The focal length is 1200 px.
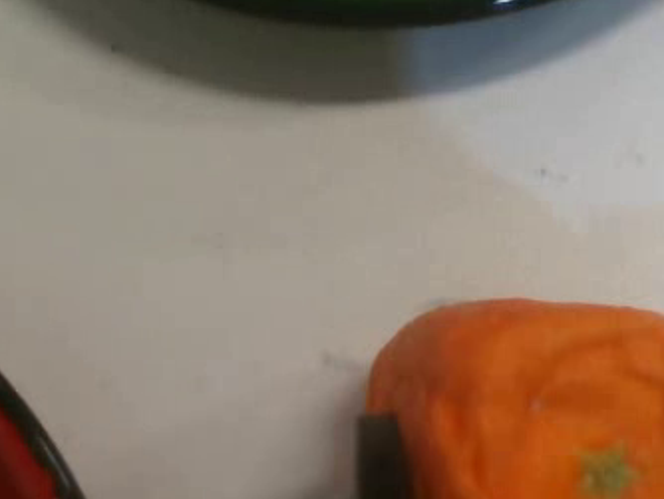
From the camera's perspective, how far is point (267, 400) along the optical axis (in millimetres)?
250

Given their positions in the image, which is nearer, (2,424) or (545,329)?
(545,329)

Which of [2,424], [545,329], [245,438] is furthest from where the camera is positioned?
[245,438]

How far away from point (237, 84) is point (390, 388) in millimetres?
100

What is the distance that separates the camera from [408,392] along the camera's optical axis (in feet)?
0.59

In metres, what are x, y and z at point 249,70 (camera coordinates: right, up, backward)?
(-0.018, 0.040, -0.266)

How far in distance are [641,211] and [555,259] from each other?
0.02m

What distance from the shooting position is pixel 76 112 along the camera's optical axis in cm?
26.6

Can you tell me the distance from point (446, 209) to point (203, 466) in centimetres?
7.4

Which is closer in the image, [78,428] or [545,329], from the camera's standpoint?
[545,329]

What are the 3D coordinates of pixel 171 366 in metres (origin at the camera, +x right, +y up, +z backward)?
(-0.034, -0.025, -0.253)

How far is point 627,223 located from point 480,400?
0.10 metres

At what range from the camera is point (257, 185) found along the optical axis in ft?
0.85

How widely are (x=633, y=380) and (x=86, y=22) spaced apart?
15.7 cm

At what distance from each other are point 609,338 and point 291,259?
0.10 metres

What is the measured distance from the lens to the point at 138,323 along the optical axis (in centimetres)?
25.5

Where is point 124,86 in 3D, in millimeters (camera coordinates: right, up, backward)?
(-46, 36, -267)

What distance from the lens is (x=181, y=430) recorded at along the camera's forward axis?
0.819 feet

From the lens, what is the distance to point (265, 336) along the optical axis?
0.25m

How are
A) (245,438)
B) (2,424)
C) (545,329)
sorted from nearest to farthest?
(545,329)
(2,424)
(245,438)

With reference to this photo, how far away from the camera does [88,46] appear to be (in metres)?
0.27

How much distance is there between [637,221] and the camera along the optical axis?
255 millimetres
